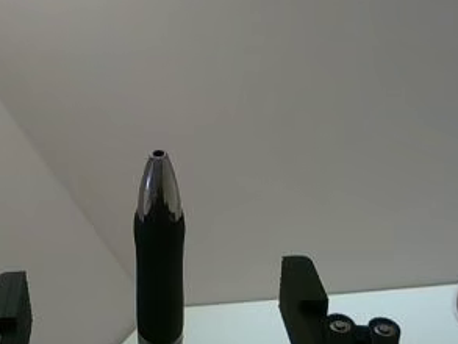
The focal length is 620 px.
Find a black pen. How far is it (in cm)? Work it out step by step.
Position in the image: (160, 224)
Endpoints: (136, 279), (182, 279)
Apparent size = 182 − 136 = 46 px
Real size ≈ 1.1 cm
Depth = focal length × real size / apparent size = 620 × 1.1 / 46 = 14.8 cm
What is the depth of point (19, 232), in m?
0.87
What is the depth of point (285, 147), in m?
0.62
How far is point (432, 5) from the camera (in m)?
0.44
